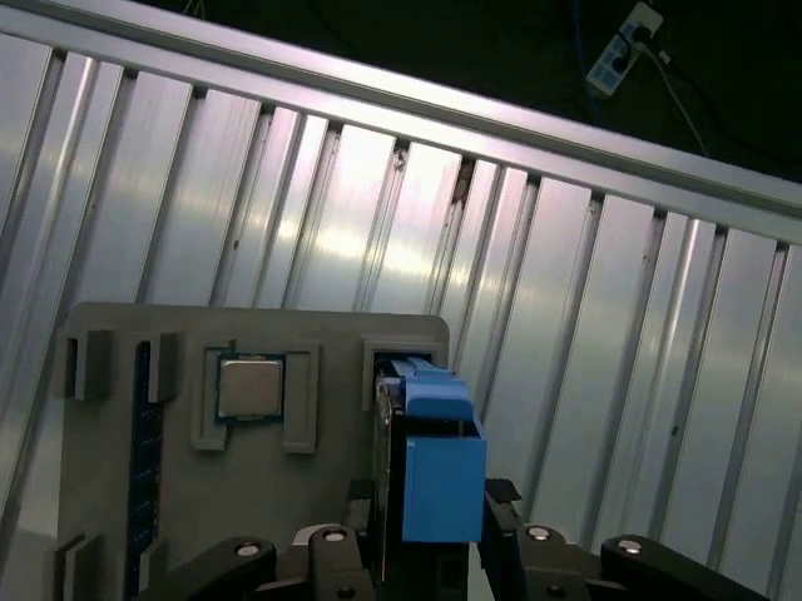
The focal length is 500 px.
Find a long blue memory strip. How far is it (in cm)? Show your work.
Location: (144, 465)
Edges: (141, 553), (150, 344)
Span in the image = sqrt((150 - 141)**2 + (553 - 344)**2) = 209 px
Actual span ~ 10.7 cm
Depth = focal length * actual span / span in the image = 500 * 10.7 / 209 = 25.6 cm
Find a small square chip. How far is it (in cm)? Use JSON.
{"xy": [248, 387], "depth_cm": 26.1}
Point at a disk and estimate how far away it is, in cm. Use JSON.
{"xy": [441, 470], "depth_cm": 12.7}
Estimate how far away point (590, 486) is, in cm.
29.2
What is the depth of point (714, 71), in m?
1.181
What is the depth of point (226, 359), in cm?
26.3
